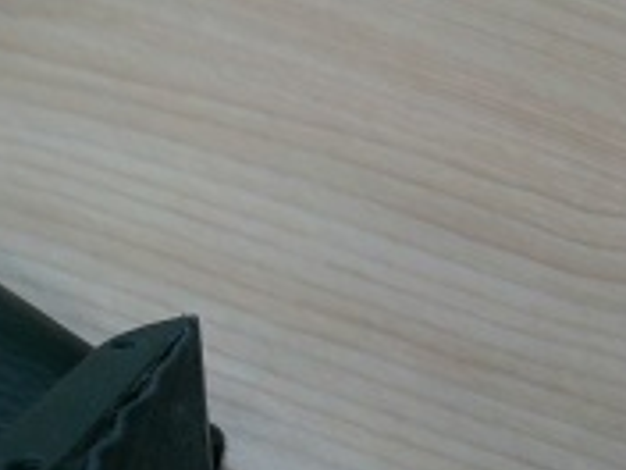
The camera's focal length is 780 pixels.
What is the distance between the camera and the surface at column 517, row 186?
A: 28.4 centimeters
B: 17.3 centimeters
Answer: B
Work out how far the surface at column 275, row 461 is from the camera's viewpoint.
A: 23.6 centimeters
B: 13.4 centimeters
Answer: B
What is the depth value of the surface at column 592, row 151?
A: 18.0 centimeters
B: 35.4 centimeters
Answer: A
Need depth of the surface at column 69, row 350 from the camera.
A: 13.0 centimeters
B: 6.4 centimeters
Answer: A
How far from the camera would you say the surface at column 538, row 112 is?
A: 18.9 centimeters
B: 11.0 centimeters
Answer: A
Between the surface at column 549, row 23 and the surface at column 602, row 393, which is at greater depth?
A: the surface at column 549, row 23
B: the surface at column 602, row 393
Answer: A
